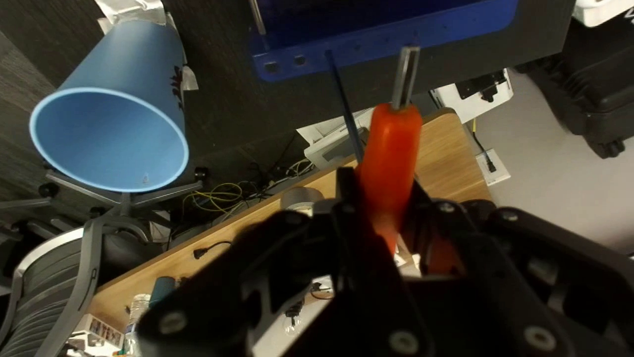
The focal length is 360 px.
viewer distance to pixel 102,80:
21 centimeters
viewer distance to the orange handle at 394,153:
13 centimeters
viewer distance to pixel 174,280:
109 centimeters
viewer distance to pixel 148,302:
115 centimeters
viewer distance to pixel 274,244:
11 centimeters
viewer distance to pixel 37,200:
157 centimeters
